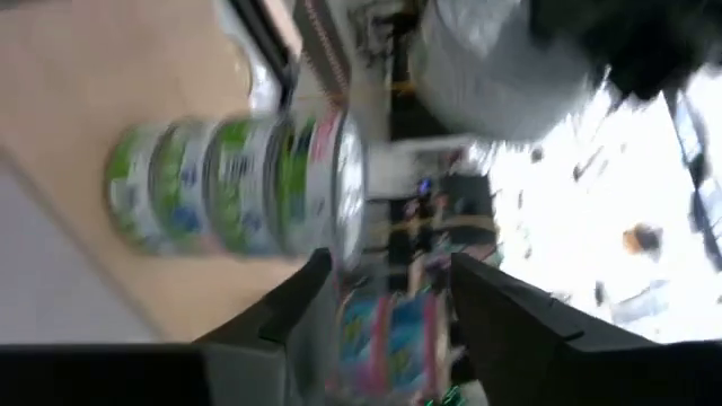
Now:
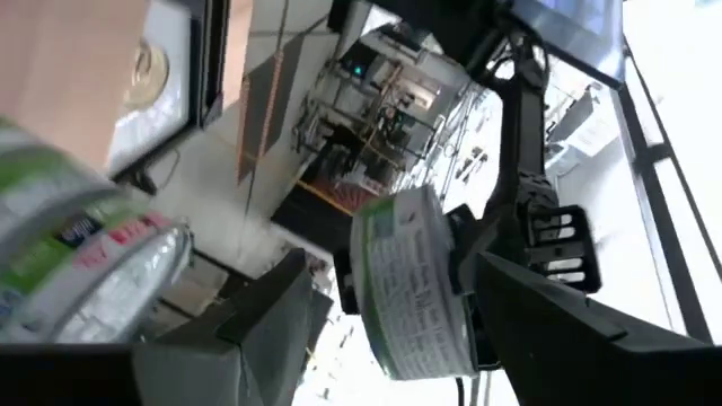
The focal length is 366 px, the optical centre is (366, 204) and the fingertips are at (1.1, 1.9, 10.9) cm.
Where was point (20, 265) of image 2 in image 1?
[284, 178]
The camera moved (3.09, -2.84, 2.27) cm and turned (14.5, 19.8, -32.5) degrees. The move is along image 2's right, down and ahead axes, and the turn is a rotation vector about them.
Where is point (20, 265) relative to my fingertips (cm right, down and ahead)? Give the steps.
Match in image 1: (284, 178)
Lens distortion: small
With the camera's turn undone = (284, 178) rotated by (-14.5, -19.8, 32.5) degrees = (146, 185)
Parallax in x = 146 − 20 = 126 px
Pixels from centre = 146 − 366 = -220 px
Depth = (focal length × move right − pixels from centre × move ahead) ÷ parallax = (366 × 3.09 − (-220) × 2.27) ÷ 126 = (1130.94 − (-499.4)) ÷ 126 = 1630.34 ÷ 126 = 12.9 cm
Right of the camera ≈ -12.4 cm
Down from the camera ≈ 2.2 cm
From the fingertips = (right, down, depth) − fingertips = (-12.4, 2.2, 12.9) − (1.1, 1.9, 10.9) = (-13.5, 0.3, 2.0) cm
Is that point where the fingertips would close? no
